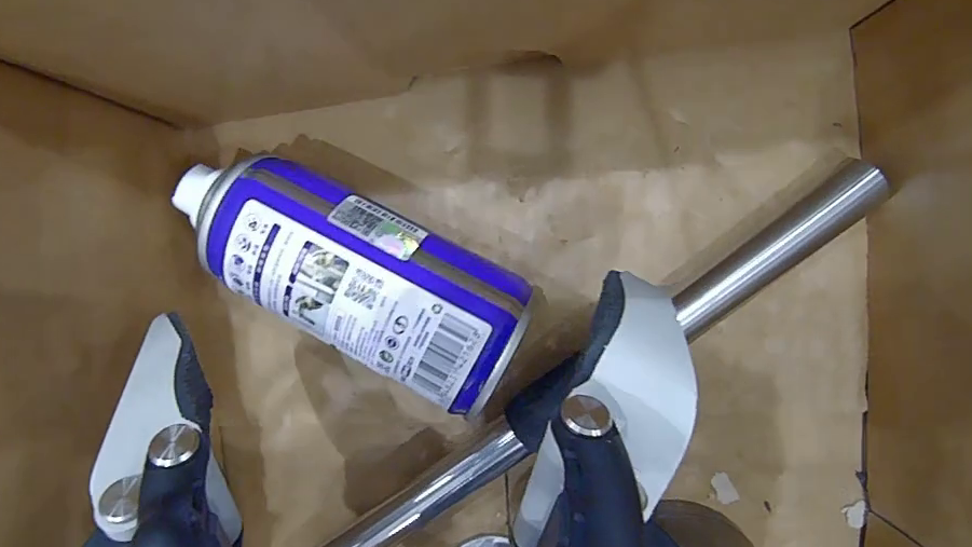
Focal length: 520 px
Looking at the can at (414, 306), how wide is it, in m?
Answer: 0.040
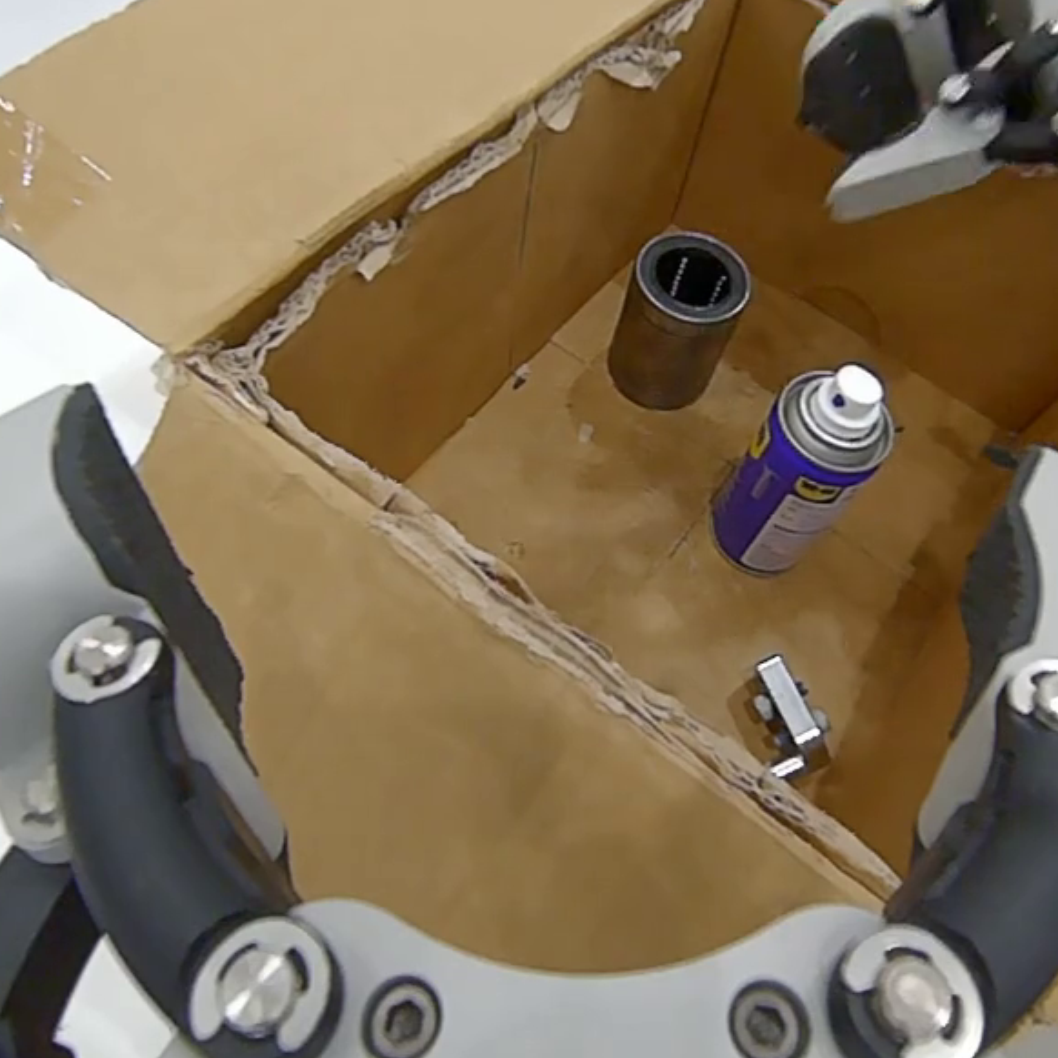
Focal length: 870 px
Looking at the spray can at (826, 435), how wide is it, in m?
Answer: 0.039
